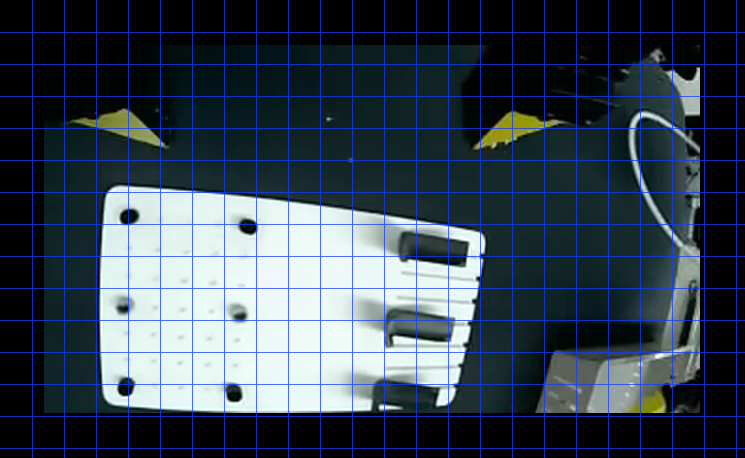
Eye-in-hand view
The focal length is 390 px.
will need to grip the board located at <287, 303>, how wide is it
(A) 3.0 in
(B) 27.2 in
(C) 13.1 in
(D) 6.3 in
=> D
